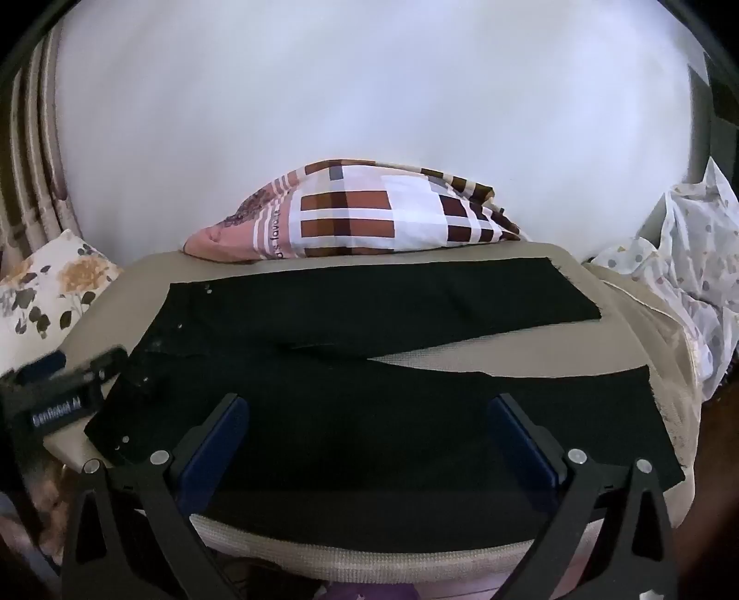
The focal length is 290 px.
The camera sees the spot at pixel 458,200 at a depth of 54.1cm.
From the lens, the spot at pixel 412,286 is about 44.2cm away.
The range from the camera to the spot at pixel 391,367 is 32.3cm.
